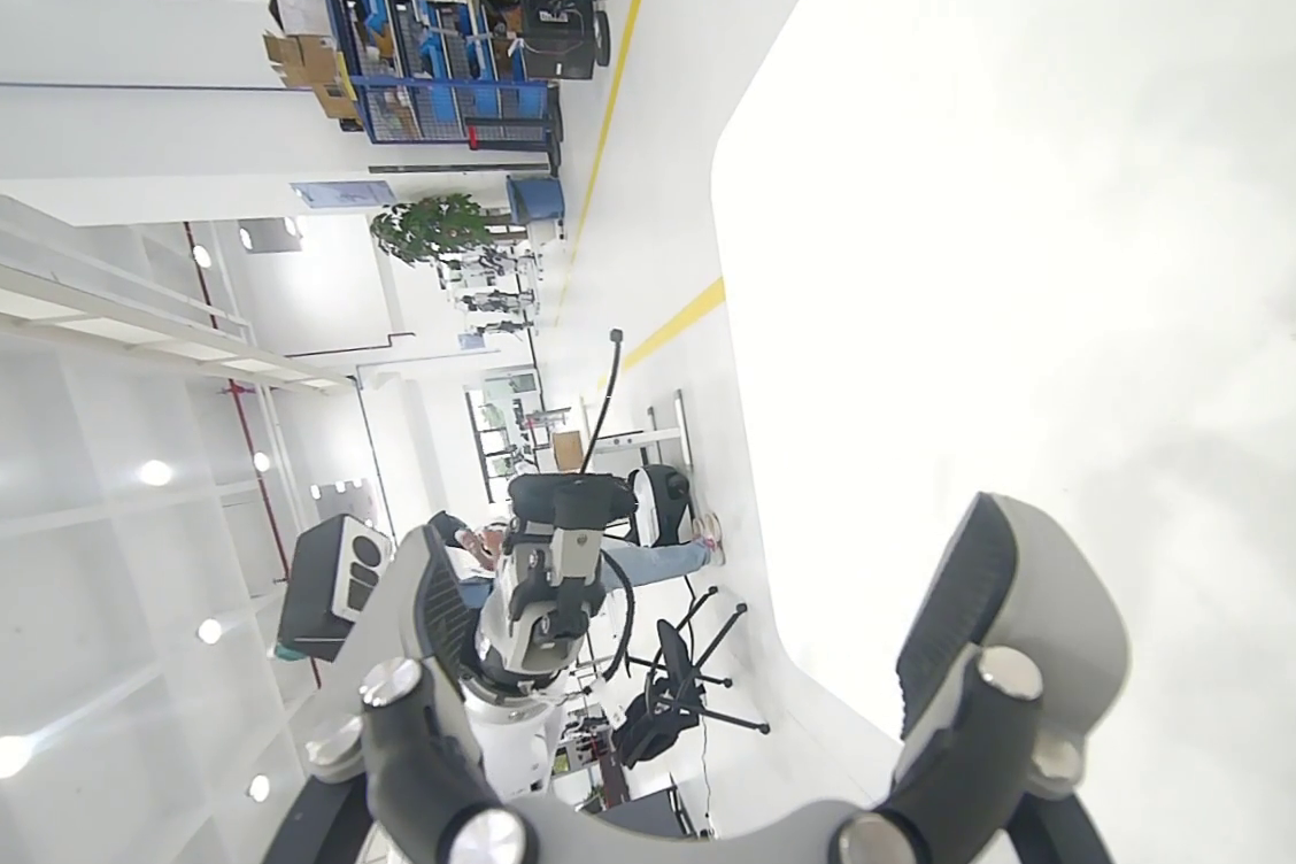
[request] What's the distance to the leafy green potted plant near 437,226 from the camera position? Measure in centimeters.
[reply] roughly 511.5 centimeters
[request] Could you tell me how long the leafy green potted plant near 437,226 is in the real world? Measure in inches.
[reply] roughly 43.1 inches
